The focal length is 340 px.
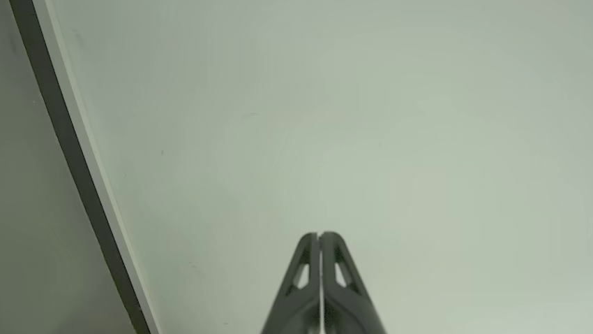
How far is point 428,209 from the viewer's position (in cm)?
68.1

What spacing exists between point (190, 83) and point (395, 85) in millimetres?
351

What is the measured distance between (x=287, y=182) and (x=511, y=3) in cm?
47.0

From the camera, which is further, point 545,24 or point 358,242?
point 358,242

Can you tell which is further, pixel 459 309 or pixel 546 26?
pixel 459 309

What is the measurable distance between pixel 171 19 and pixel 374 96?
1.154ft

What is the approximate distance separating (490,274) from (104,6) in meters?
0.912

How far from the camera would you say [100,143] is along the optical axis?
2.215 feet

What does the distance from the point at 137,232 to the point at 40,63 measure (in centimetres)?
36.3

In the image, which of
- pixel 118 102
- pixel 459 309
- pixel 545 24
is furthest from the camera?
pixel 459 309

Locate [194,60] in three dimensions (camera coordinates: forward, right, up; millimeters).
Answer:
(600, -169, 175)

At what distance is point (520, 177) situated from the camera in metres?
0.636

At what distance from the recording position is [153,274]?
80.6 centimetres

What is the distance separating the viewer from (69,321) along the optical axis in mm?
667

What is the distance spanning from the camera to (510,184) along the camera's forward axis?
0.644 m

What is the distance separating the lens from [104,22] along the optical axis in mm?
587

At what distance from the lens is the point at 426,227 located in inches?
27.45

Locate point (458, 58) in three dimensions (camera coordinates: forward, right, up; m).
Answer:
(0.567, 0.266, 0.177)

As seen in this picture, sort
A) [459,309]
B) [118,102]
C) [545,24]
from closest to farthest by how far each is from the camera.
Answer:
[545,24] < [118,102] < [459,309]

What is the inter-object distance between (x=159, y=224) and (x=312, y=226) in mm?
335

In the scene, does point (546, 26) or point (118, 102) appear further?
point (118, 102)

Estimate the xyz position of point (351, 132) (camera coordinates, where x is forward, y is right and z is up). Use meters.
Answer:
(0.631, 0.101, 0.061)

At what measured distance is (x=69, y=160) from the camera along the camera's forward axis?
692mm
